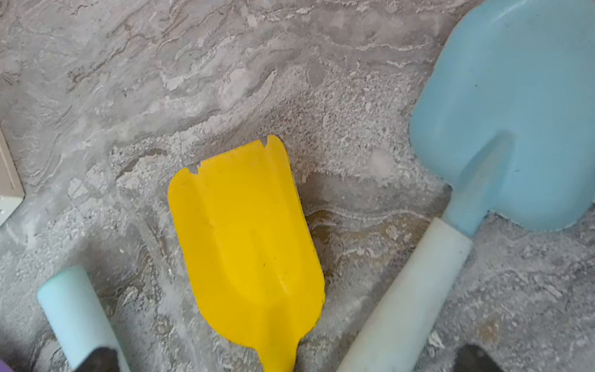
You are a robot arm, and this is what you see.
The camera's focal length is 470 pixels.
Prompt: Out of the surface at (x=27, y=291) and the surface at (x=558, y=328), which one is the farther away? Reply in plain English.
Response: Comparing how far the surface at (x=27, y=291) and the surface at (x=558, y=328) are from the camera, the farther is the surface at (x=27, y=291).

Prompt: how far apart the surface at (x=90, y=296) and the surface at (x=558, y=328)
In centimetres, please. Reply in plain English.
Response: Taking depth into account, the surface at (x=90, y=296) and the surface at (x=558, y=328) are 22.3 cm apart.

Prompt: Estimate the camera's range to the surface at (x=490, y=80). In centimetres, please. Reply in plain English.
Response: The distance between the camera and the surface at (x=490, y=80) comes out to 19.5 cm.

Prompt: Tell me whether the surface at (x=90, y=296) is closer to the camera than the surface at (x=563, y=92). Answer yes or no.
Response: no

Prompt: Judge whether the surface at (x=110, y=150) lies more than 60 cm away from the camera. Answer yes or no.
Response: no

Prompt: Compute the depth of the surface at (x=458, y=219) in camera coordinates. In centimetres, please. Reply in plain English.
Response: In camera coordinates, the surface at (x=458, y=219) has a depth of 19.5 cm.

